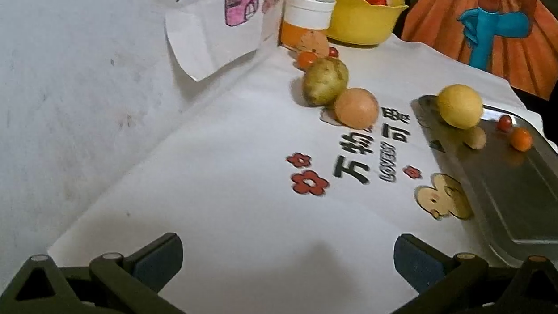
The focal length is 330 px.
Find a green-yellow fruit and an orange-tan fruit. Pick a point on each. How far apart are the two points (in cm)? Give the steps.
Green-yellow fruit: at (325, 81), depth ~ 36.0 cm
Orange-tan fruit: at (356, 108), depth ~ 33.9 cm
Difference in the image plane ~ 4.5 cm
Depth difference = 36.0 - 33.9 = 2.1 cm
Distance = sqrt(difference in the image plane**2 + depth difference**2) = sqrt(4.5**2 + 2.1**2) = 5.0 cm
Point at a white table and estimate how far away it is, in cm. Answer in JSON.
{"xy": [240, 203], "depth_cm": 23.9}
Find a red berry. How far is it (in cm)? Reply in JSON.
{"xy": [504, 122], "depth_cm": 40.2}
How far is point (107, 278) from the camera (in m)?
0.078
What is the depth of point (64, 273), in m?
0.081
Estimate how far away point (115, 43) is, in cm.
19.8
